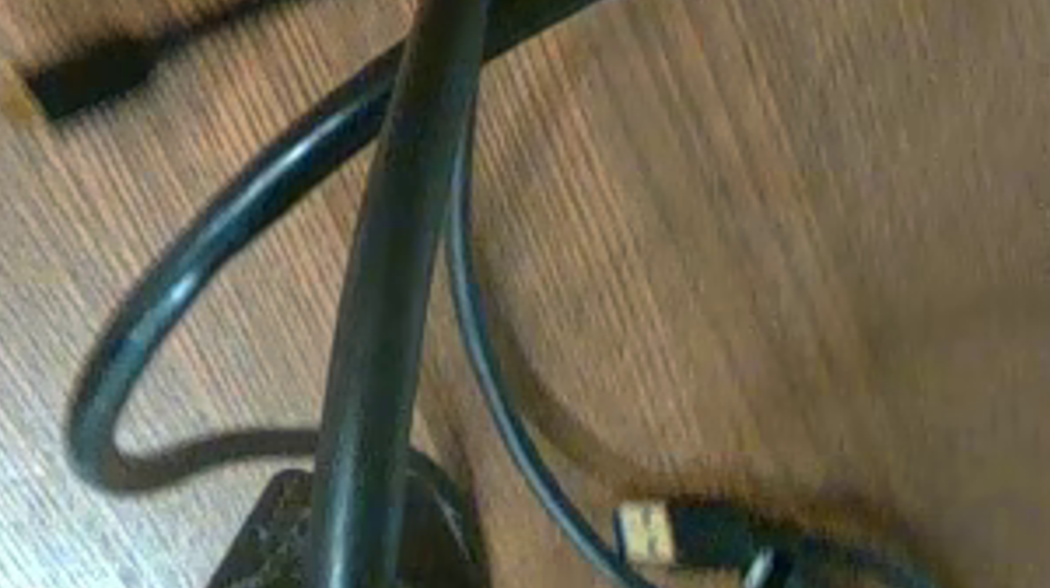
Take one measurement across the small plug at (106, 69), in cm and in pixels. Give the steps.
Real size ≈ 3.1 cm
Endpoints: (10, 110), (161, 46)
Size in pixels = sqrt((161 - 10)^2 + (110 - 46)^2) = 164 px
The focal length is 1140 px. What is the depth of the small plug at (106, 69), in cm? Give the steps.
Depth = focal length * real size / size in pixels = 1140 * 3.1 / 164 = 21.5 cm
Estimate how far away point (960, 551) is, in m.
0.283
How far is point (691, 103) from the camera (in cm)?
23.7
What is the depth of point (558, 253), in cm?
24.1
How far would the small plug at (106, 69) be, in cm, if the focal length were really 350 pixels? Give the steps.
Depth = focal length * real size / size in pixels = 350 * 3.1 / 164 = 6.6 cm
